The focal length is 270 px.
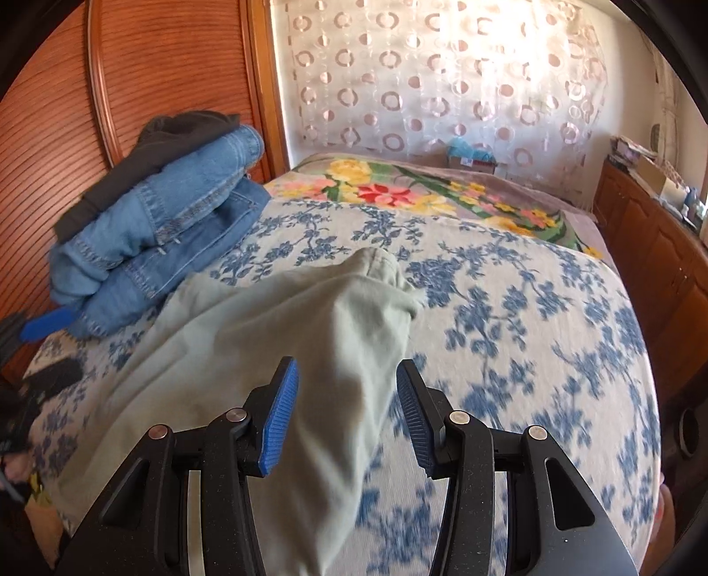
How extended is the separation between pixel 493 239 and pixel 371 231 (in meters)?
0.135

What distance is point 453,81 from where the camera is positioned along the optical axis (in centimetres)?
126.8

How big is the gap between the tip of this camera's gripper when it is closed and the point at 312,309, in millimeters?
46

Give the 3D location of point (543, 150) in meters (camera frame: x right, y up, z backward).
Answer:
(1.311, 0.950, -1.277)

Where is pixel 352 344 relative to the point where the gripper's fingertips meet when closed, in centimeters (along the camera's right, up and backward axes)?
(0.2, 1.0, -1.1)

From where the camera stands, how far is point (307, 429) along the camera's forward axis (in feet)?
0.394

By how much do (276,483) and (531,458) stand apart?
0.113m

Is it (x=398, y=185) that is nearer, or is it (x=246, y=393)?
(x=246, y=393)

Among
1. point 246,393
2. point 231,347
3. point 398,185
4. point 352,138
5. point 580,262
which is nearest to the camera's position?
point 246,393

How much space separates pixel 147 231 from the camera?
0.185m

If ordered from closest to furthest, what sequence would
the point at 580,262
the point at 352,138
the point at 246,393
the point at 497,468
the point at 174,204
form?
the point at 497,468 → the point at 246,393 → the point at 174,204 → the point at 580,262 → the point at 352,138

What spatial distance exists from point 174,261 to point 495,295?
29.0cm

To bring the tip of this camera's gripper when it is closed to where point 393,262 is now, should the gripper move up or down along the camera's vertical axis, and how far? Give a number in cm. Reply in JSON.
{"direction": "up", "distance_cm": 5.7}

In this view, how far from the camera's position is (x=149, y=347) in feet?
0.581

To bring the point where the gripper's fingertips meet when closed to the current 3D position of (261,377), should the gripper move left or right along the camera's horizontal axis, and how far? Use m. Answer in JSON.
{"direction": "left", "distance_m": 0.053}

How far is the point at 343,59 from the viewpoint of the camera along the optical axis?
139.8 centimetres

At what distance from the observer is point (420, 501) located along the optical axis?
4.29 inches

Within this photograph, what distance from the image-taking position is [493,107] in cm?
127.6

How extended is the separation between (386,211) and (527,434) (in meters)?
0.285

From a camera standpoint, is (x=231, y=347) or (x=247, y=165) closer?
(x=231, y=347)

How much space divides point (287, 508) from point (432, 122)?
6.572ft

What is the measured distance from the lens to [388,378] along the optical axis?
14.8 cm

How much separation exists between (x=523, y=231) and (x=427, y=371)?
2.847 ft

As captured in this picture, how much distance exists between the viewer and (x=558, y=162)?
4.154ft

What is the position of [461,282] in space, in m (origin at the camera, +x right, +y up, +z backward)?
(0.099, 0.010, -0.221)

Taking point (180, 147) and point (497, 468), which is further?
point (180, 147)

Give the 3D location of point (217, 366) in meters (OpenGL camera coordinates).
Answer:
(-0.090, -0.050, -0.171)
